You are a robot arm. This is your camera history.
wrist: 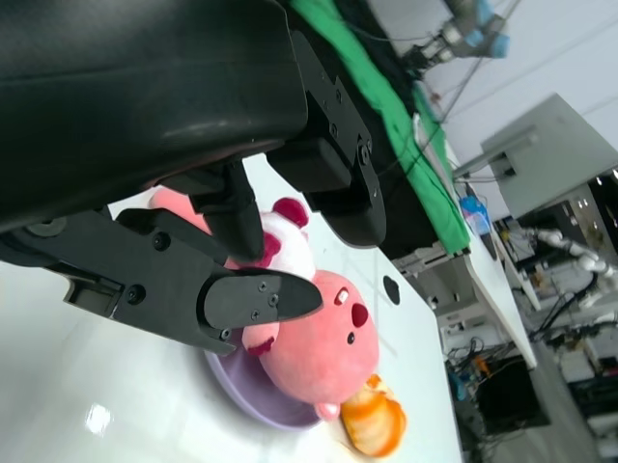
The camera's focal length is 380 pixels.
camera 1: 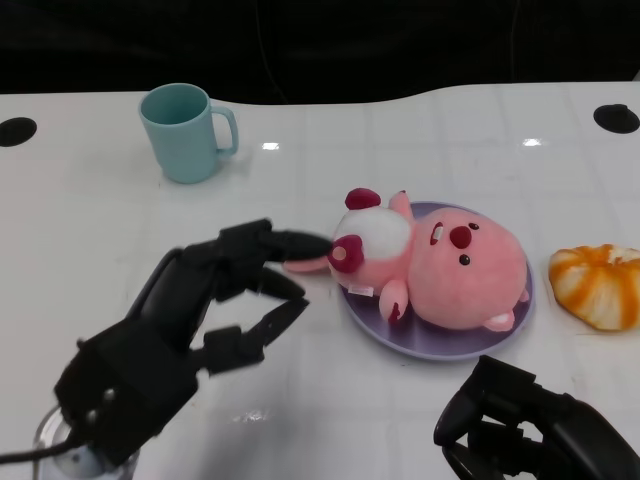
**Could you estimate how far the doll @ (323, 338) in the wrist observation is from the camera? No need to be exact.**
31 cm

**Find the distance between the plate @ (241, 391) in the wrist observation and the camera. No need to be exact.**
32 cm

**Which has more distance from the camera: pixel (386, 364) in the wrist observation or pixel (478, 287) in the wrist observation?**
Pixel (478, 287) in the wrist observation

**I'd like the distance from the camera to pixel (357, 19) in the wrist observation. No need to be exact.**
104 cm

